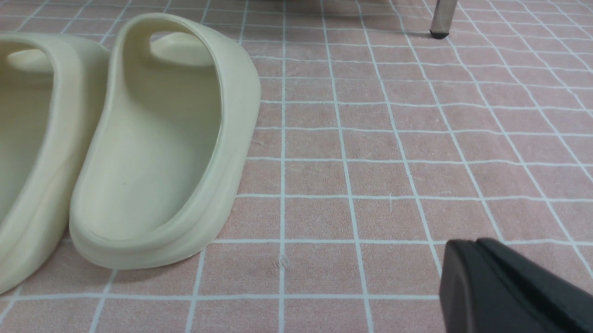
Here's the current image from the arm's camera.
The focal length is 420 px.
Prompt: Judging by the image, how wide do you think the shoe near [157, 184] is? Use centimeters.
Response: 9.7 centimetres

